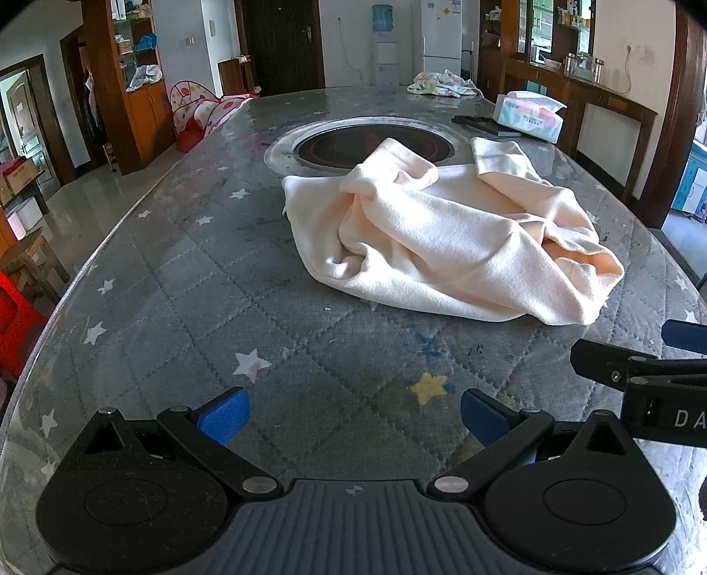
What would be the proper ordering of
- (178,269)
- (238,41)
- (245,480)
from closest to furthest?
(245,480) → (178,269) → (238,41)

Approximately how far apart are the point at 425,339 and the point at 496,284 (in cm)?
5.4

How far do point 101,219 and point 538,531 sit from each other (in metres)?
2.830

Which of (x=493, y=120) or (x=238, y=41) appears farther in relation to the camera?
(x=238, y=41)

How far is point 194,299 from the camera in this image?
0.761 ft

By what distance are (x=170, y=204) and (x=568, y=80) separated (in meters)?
1.769

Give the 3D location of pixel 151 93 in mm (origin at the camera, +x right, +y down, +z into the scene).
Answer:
(-2095, -2216, 2308)

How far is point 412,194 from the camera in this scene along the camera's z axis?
221 mm

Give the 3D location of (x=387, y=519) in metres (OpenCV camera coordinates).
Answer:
(0.006, 0.037, 0.050)

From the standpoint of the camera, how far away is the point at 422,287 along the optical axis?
0.652ft

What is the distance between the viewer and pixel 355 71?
3.372m

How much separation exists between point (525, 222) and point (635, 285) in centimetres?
15.0

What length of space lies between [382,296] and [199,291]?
144 millimetres

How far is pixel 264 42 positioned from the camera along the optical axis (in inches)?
119.11

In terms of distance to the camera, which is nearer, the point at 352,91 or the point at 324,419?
the point at 324,419

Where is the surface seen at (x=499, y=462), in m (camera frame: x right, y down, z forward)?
(0.034, 0.035, 0.065)

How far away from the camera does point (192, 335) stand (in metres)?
0.208

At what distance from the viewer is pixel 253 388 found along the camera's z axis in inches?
7.04

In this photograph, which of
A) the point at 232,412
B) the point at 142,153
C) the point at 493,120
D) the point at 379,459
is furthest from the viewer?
the point at 142,153

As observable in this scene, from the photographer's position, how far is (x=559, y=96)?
1.172 m

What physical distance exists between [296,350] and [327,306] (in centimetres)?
4.0

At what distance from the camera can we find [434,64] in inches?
115.93
